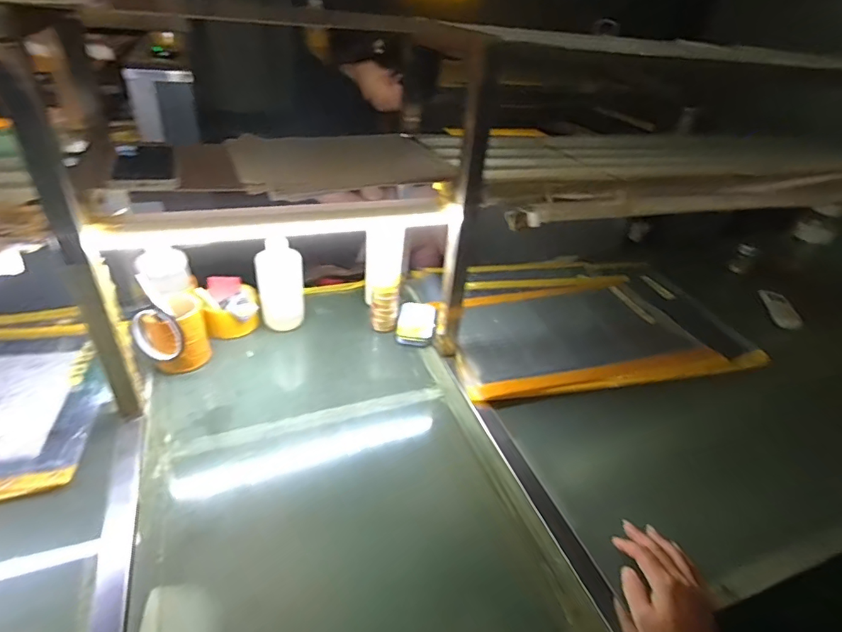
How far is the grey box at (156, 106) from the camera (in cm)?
149.2
